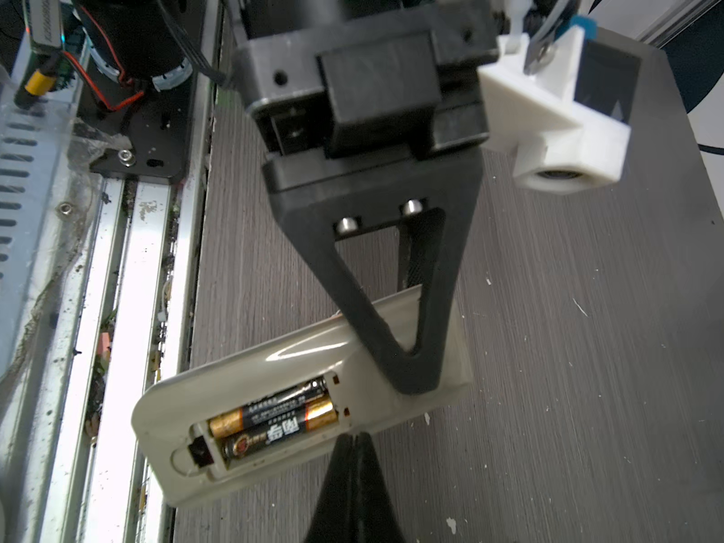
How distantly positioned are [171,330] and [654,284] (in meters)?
0.522

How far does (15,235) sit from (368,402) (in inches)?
9.61

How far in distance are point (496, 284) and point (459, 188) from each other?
0.784ft

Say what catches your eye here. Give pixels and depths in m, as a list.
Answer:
- remote control (297, 372): 0.111 m
- batteries (273, 411): 0.111 m

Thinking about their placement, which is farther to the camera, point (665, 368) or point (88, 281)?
point (665, 368)

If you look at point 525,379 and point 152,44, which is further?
point 525,379

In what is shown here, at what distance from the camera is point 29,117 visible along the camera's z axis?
20.6cm

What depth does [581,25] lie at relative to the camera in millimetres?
113

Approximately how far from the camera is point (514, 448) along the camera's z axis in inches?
10.47

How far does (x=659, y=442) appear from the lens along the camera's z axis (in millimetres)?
321

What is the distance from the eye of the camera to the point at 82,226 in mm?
200

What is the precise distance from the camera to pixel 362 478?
0.234ft

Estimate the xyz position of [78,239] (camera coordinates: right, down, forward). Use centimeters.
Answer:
(-19.0, -2.0, 19.8)

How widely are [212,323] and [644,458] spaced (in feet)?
1.390

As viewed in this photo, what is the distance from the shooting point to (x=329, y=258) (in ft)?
0.302

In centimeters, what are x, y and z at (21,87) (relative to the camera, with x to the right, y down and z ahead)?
(-22.9, -11.6, 19.8)

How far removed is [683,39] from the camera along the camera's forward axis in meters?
0.565

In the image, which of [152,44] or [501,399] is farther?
[501,399]
